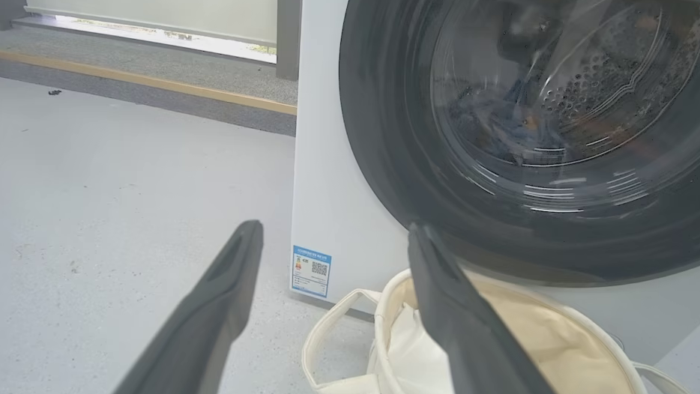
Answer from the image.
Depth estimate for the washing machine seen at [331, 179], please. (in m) It's 0.528 m away.
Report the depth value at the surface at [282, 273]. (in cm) The surface at [282, 273] sits about 77.7 cm away.
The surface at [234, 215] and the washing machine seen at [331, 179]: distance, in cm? About 48.2 cm, straight-line.
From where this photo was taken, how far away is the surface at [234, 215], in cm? Estimated at 92.5 cm.
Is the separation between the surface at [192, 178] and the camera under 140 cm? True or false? True
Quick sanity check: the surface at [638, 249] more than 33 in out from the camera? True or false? False
